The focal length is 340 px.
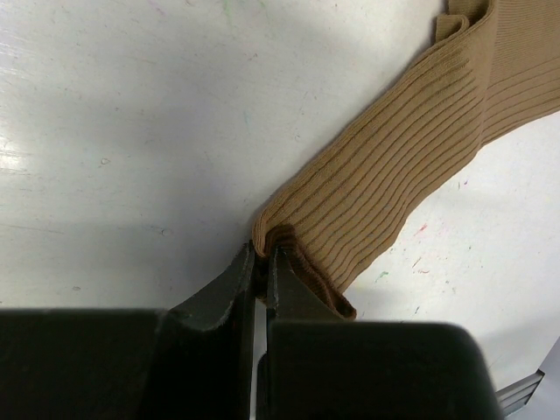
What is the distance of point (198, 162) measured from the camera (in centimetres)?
12.6

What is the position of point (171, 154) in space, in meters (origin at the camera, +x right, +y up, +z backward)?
(-0.038, 0.020, -0.120)

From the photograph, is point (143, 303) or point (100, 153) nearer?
point (100, 153)

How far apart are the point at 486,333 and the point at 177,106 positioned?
1.304ft

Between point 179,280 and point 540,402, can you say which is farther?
point 540,402

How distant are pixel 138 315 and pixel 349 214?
14.5 centimetres

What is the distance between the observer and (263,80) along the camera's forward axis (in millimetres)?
125

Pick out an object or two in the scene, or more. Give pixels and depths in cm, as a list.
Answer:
- sock [402, 157]: 17.3 cm

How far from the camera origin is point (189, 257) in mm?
141

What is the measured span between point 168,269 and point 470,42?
0.169m

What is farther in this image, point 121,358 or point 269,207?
point 269,207

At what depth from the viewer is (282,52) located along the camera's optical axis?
12.4 cm

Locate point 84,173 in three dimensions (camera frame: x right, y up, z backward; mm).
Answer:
(-62, 12, -109)

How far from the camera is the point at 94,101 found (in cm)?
10.2

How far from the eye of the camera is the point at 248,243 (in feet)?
0.464

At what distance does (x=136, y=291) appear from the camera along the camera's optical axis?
0.135 metres

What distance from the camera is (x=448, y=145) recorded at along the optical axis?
7.16 inches

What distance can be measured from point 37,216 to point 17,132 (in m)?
0.027
